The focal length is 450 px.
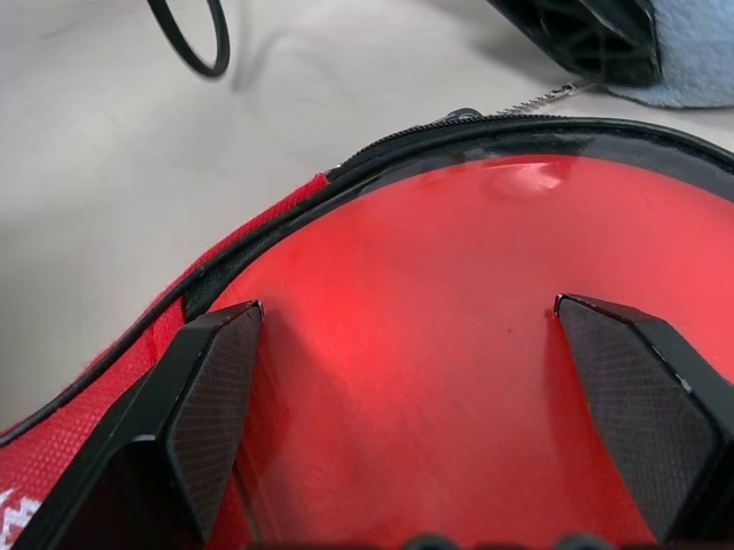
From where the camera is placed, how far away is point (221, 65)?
192 millimetres

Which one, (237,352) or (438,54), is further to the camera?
(438,54)

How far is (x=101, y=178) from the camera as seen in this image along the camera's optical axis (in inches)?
6.61

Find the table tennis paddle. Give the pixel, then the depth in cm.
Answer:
(437, 251), 11.0 cm

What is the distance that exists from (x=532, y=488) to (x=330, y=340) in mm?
50

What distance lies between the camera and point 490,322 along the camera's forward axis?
0.335ft

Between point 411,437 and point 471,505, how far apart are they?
0.055 ft

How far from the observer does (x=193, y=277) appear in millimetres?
111

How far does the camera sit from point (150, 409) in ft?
0.205

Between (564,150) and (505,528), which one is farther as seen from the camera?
(564,150)

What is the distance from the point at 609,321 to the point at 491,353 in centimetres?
2.7

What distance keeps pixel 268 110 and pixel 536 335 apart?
5.18 inches

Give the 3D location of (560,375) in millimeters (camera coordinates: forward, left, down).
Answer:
(97, -43, 22)

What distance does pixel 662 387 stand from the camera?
0.220 ft

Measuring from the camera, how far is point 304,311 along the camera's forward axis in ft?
0.346

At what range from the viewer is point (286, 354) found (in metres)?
0.102

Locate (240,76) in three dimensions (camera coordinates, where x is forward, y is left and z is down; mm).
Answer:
(188, 50, -83)
